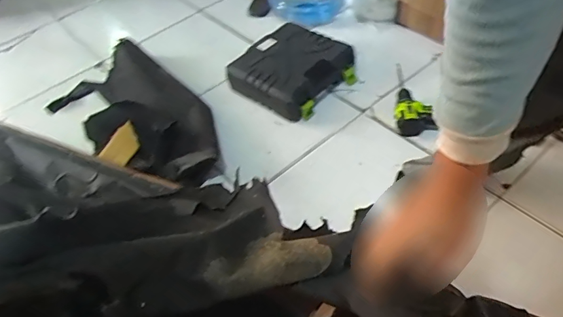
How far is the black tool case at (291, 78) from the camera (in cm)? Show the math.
Edges: (226, 68), (357, 78)
Physical span ≈ 36.8 cm
Apparent span = sqrt((357 - 226)^2 + (78 - 68)^2) = 131 px
Focal length ≈ 430 px
Distance from the camera = focal length * physical span / apparent span = 430 * 36.8 / 131 = 120.8 cm
